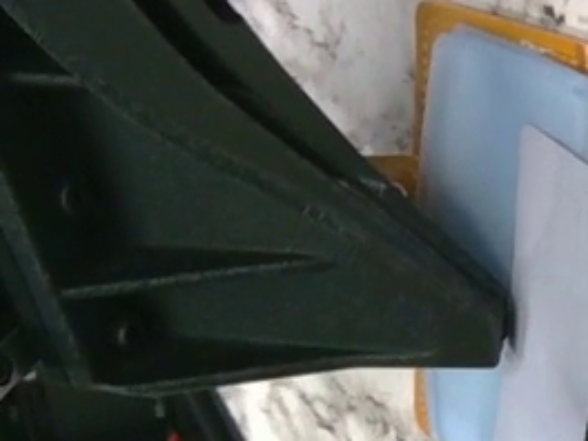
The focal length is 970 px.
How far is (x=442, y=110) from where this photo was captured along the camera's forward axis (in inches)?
7.77

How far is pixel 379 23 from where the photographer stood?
0.798 feet

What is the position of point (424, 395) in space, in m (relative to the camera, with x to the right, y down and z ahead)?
(0.031, 0.043, 0.236)

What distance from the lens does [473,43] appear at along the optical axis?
7.31 inches

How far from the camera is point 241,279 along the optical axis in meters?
0.192

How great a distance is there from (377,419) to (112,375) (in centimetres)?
10.1

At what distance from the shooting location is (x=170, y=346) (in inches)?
8.00

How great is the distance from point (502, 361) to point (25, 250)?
0.285 ft

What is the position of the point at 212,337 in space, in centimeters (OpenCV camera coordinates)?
(-1.5, 2.3, 20.1)

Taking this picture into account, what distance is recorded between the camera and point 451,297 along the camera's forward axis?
0.584 feet

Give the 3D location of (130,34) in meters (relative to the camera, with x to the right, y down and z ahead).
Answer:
(-0.024, -0.029, 0.171)

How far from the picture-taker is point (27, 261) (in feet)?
0.607

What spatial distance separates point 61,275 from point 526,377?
3.35 inches

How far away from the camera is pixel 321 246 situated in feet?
0.594

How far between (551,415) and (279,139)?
0.229 feet

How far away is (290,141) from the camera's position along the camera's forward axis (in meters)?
0.183
